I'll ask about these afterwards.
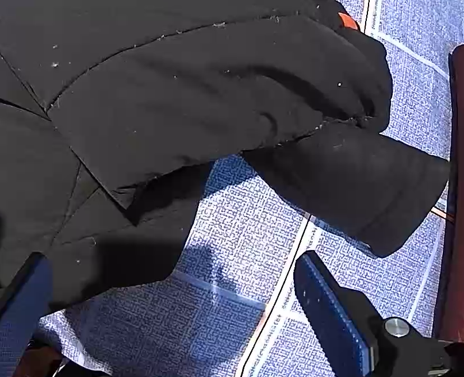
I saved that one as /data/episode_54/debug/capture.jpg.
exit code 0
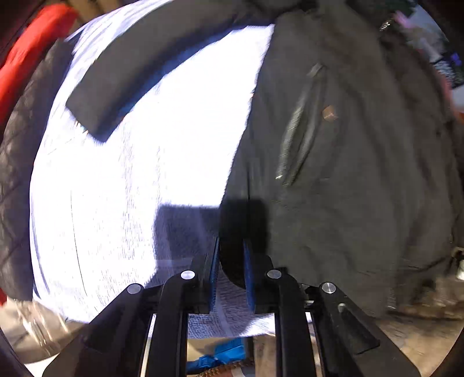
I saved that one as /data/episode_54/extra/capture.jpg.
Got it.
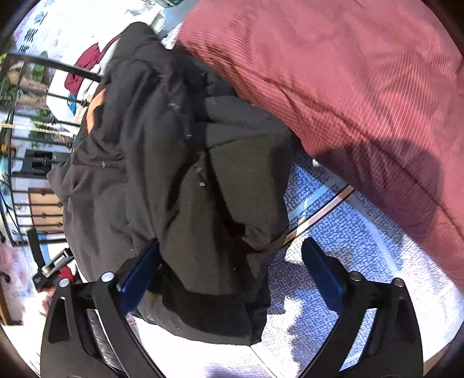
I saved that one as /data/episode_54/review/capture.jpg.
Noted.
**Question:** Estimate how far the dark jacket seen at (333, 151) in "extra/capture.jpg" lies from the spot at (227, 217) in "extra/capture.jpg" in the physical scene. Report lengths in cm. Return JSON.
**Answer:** {"result_cm": 12.1}

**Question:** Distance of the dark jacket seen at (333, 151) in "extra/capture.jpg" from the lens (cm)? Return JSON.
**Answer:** {"result_cm": 15.0}

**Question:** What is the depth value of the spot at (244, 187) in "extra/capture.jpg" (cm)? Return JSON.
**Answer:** {"result_cm": 15.3}

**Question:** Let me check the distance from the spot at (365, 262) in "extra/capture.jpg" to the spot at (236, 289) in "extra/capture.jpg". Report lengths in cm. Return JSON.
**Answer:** {"result_cm": 12.9}

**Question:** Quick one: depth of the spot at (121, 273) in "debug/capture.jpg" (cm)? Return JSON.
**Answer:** {"result_cm": 26.6}

